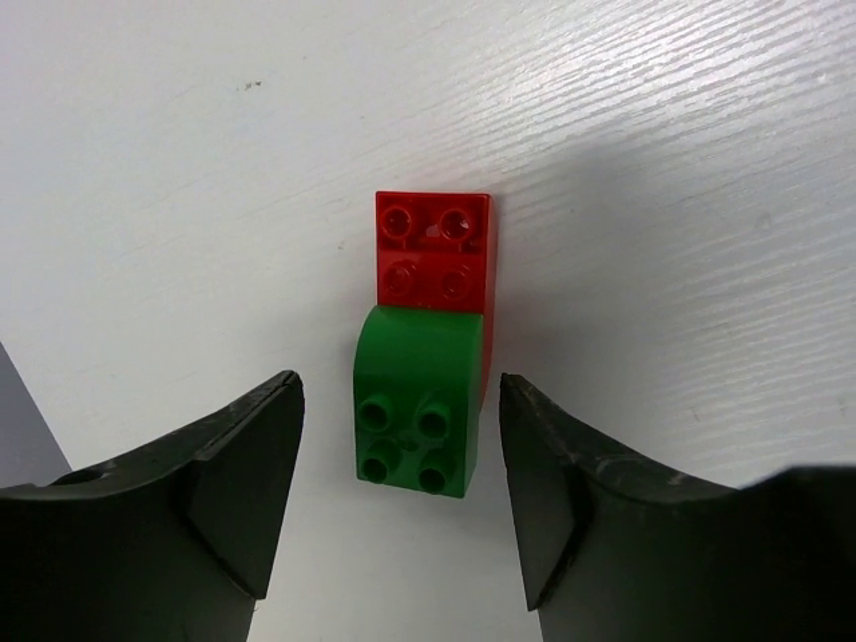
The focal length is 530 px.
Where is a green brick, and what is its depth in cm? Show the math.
Location: (417, 364)
Opposite edges: (409, 488), (422, 310)
Span in the image = sqrt((422 - 409)^2 + (488 - 310)^2) = 178 px
Physical span ≈ 4.8 cm
Depth = focal length * physical span / span in the image = 530 * 4.8 / 178 = 14.3 cm
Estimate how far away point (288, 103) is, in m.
0.162
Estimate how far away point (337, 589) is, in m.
0.217
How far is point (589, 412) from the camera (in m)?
0.163
